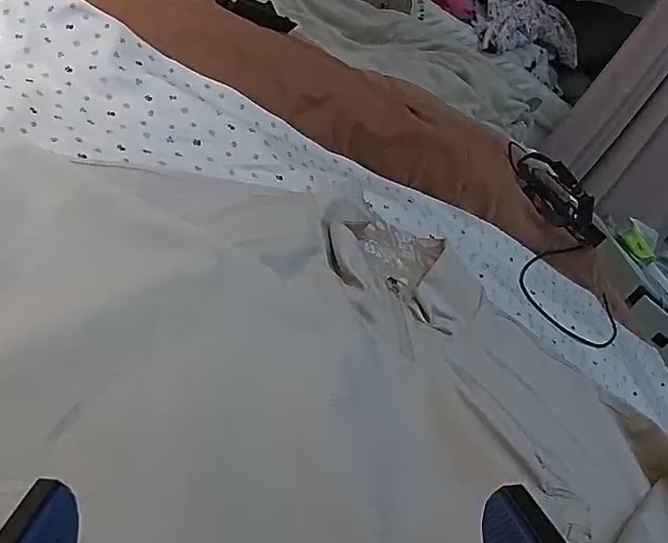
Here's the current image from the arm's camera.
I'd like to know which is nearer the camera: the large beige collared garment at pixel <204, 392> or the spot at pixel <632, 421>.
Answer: large beige collared garment at pixel <204, 392>
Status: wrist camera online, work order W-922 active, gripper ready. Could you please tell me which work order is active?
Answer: The active work order is W-922.
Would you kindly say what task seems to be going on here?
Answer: It looks as though a garment laid out flat is about to be folded or straightened.
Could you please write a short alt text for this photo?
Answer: A pale collared garment is spread out on white patterned fabric, with a rust-coloured cloth behind it.
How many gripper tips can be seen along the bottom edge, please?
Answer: Two gripper tips.
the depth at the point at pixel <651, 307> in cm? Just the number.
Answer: 138.2
